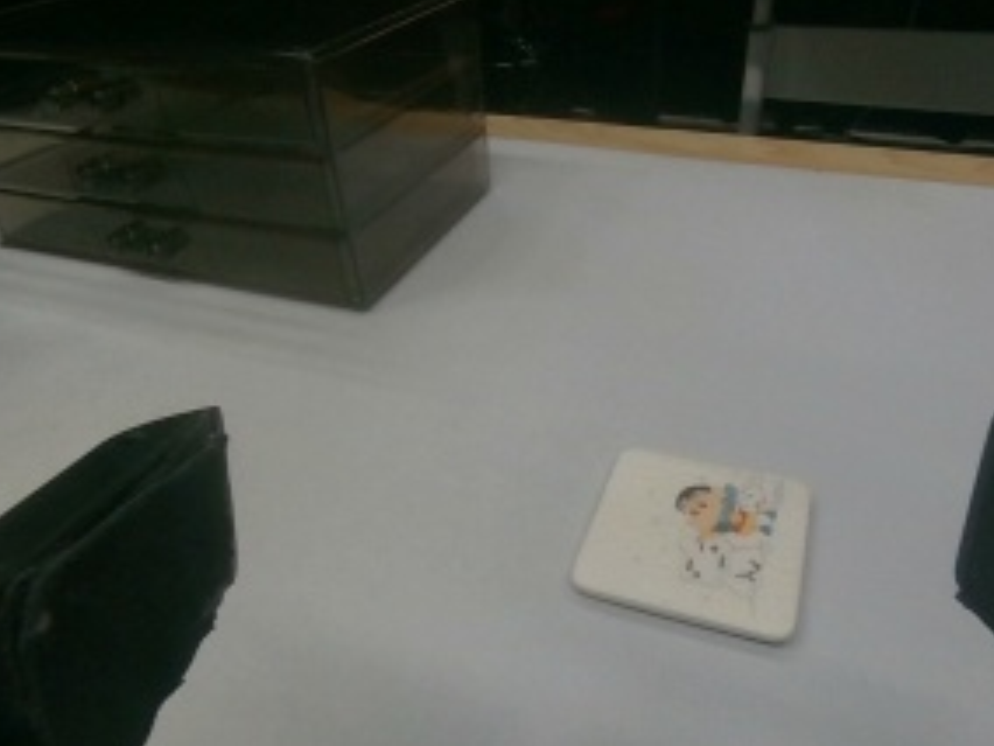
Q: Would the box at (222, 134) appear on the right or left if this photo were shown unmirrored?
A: left
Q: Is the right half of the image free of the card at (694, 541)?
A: no
